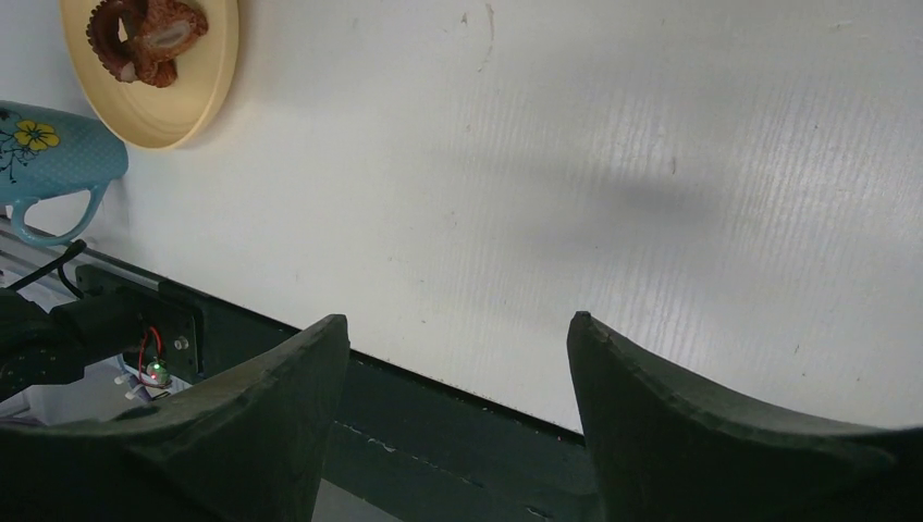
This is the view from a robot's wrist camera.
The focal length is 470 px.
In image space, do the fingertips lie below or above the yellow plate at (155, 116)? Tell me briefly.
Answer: In the image, the fingertips are below the yellow plate at (155, 116).
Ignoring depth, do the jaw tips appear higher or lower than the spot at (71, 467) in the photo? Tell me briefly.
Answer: In the photo, the jaw tips appear higher than the spot at (71, 467).
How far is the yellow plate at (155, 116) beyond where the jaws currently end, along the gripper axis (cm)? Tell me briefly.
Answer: The yellow plate: 26.7 centimetres.
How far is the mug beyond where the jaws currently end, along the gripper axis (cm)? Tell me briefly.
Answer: The mug: 23.4 centimetres.
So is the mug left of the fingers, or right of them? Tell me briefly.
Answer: Left, that's it.
